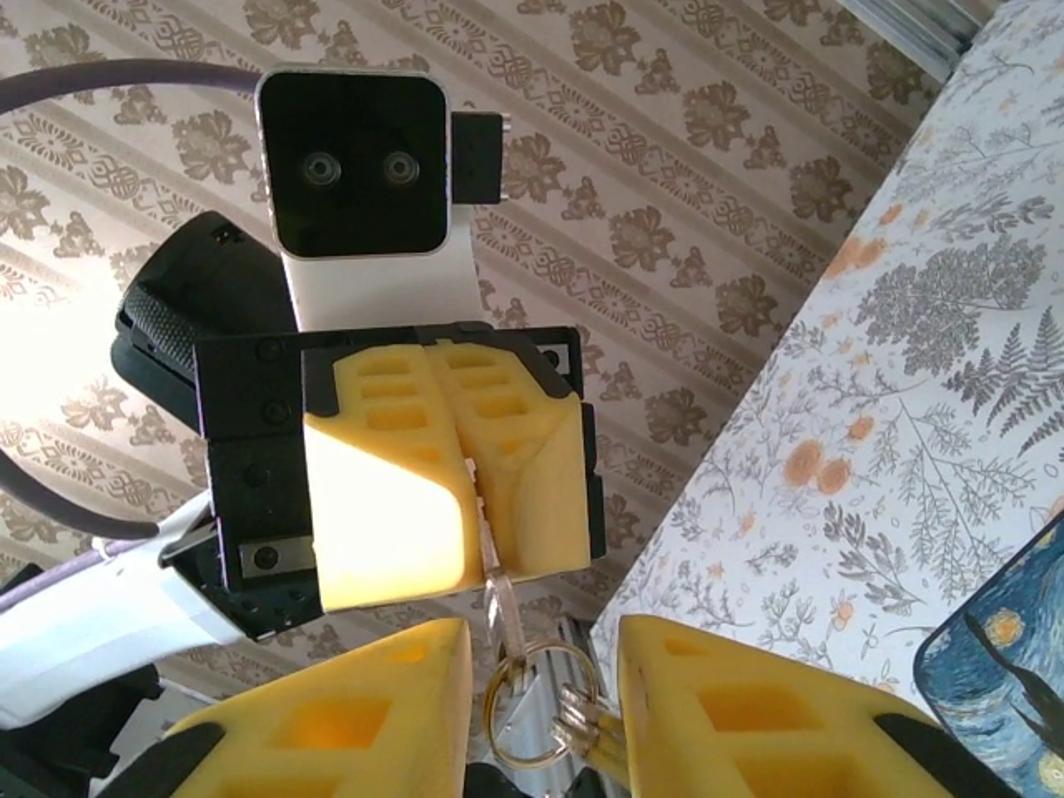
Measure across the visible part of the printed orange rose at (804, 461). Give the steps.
Real size ≈ 3.8 cm
Opposite edges: (788, 483), (818, 443)
Size in pixels = √((818 − 788)² + (483 − 443)²) = 50 px
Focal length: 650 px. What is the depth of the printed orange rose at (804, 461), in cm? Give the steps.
Distance from the camera = focal length × real size ÷ size in pixels = 650 × 3.8 ÷ 50 = 49.4 cm
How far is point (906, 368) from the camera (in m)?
0.449
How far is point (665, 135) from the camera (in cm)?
65.5
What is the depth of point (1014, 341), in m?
0.377
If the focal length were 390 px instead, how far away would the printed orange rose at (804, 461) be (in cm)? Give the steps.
Distance from the camera = focal length × real size ÷ size in pixels = 390 × 3.8 ÷ 50 = 29.6 cm
